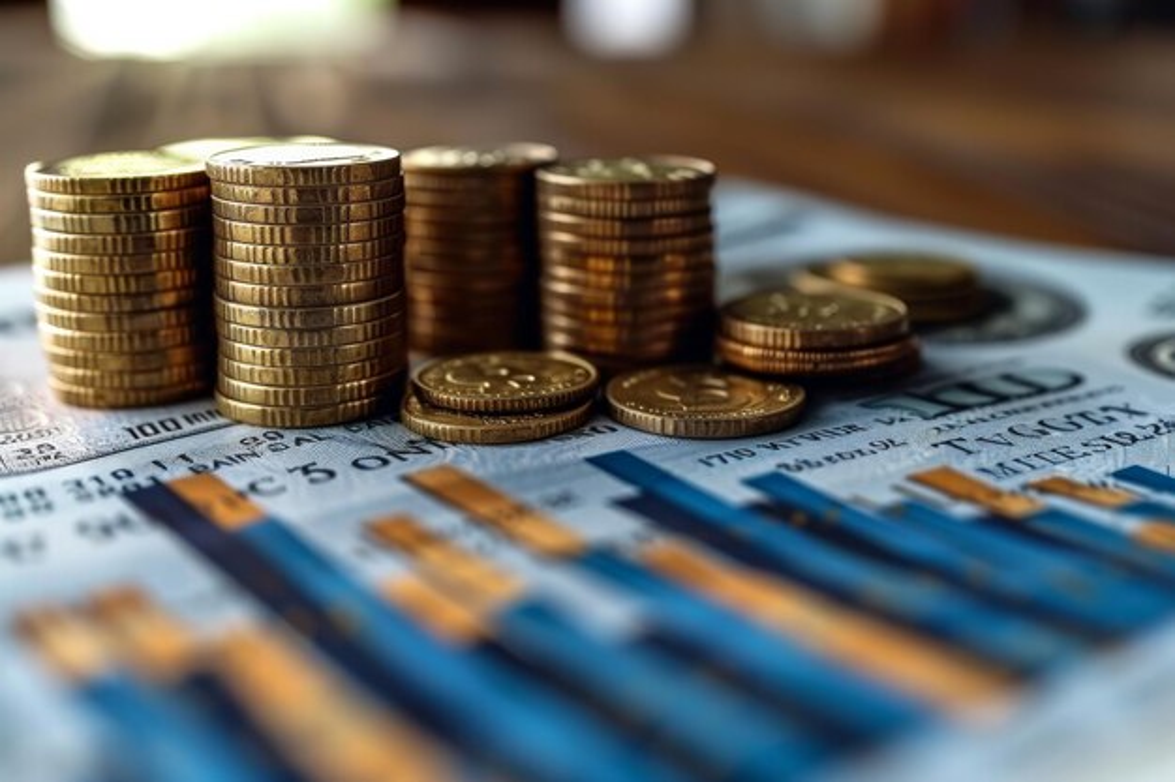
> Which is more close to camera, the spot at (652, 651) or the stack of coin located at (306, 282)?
the spot at (652, 651)
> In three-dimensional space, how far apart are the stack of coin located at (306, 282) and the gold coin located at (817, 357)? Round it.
approximately 6cm
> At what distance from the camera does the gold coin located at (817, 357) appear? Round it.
approximately 27cm
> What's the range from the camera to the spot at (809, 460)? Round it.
approximately 24cm
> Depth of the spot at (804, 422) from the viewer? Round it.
approximately 26cm
